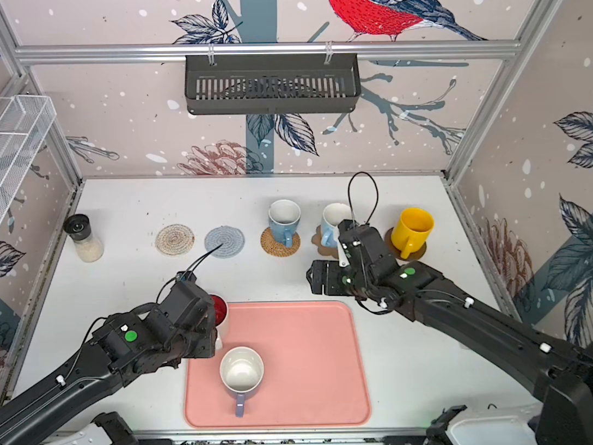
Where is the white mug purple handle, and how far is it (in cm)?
(241, 370), 84.6 cm
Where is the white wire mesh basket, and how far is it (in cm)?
(26, 118), 93.9 cm
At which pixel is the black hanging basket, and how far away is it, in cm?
(269, 85), 107.3 cm
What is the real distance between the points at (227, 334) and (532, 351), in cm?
58.4
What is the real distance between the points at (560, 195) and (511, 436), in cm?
54.6
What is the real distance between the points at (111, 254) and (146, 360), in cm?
60.3
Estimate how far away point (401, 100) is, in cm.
108.9
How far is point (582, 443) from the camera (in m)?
0.41
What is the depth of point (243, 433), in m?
0.78
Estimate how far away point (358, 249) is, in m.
0.65
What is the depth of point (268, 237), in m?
1.08
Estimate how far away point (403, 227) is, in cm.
97.7
